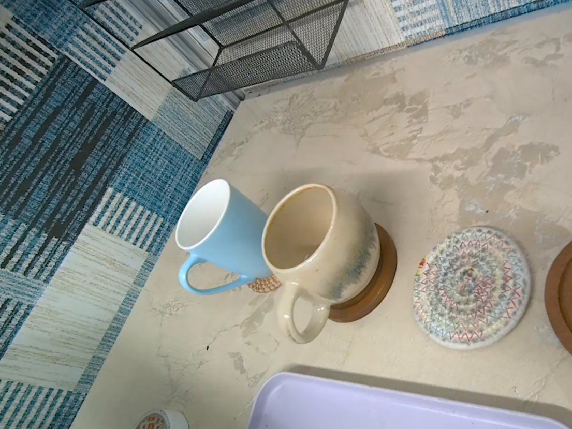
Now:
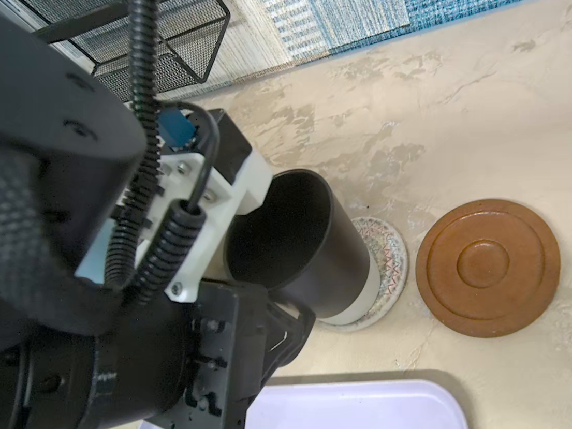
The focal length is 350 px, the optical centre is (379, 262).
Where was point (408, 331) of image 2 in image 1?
[530, 358]
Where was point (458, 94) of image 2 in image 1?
out of view
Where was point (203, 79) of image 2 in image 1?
[321, 65]
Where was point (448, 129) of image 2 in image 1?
out of view
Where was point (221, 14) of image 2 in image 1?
out of view
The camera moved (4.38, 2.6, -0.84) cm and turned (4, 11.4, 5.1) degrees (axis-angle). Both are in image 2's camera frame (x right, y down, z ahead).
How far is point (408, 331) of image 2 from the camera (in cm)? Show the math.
Same point in image 1: (530, 358)
Lens distortion: small
Without the rotation = (530, 358) rotated by (-4, -11.4, -5.1) degrees = (464, 367)
Parallax in x = 464 − 408 = 56 px
Pixels from centre = 464 − 379 = 85 px
Depth = (focal length × move right − pixels from centre × move ahead) ÷ parallax = (350 × 4.38 − 85 × (-0.84)) ÷ 56 = (1533 − (-71.4)) ÷ 56 = 1604.4 ÷ 56 = 28.7 cm
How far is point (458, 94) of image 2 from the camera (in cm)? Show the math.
Same point in image 1: out of view, so can't triangulate
Estimated depth ≈ 38.2 cm
